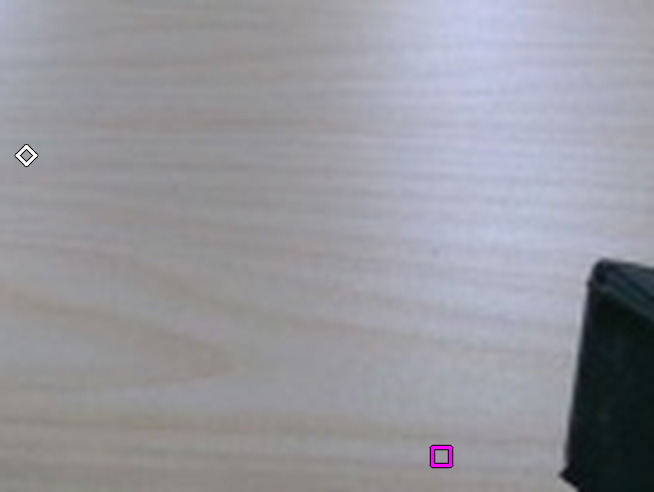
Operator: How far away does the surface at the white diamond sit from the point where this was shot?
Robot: roughly 0.232 metres
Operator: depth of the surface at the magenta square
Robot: roughly 0.171 metres
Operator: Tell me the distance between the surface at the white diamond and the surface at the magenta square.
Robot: roughly 0.119 metres
